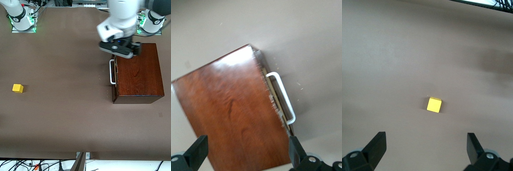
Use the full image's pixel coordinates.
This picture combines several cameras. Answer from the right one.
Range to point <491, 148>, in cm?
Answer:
Roughly 59.1 centimeters
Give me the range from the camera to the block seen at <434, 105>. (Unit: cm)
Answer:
Roughly 54.6 centimeters
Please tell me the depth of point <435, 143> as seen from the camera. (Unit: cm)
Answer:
Roughly 60.9 centimeters
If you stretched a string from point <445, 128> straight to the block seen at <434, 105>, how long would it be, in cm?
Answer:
Roughly 13.6 centimeters
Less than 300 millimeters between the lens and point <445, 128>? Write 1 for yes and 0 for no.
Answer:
0
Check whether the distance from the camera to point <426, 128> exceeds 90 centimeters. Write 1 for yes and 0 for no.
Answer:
0
